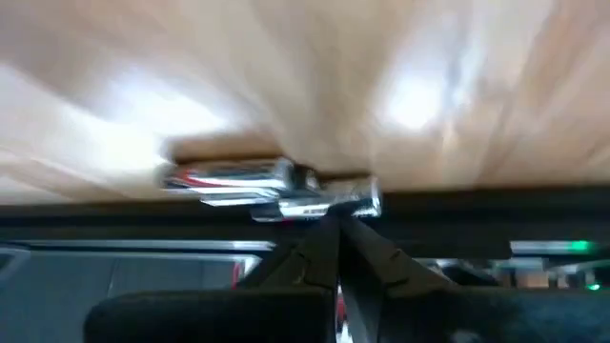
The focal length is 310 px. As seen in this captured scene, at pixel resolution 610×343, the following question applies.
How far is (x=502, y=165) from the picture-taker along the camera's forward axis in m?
0.097

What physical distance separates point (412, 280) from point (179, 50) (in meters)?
0.064

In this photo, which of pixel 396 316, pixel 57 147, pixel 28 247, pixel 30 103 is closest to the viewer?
pixel 396 316

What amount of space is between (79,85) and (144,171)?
54 mm

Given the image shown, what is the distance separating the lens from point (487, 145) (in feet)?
0.285

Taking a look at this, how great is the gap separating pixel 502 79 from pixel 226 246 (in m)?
0.134

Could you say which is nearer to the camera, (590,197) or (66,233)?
(590,197)

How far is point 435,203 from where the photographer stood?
0.402 ft

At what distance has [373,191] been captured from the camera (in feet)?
0.354

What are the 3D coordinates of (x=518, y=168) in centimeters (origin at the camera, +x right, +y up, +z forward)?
(6.6, 0.1, 9.8)

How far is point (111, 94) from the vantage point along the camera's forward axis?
0.243ft

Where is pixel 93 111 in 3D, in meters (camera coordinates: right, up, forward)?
(-0.058, 0.016, 0.083)

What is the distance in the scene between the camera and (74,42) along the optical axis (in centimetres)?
6.0

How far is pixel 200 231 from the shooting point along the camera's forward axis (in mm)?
151

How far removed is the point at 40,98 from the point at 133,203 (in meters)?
0.098

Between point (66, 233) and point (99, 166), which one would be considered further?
point (66, 233)

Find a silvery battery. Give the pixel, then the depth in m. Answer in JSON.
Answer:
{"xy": [272, 191], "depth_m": 0.106}

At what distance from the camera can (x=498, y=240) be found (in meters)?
0.114
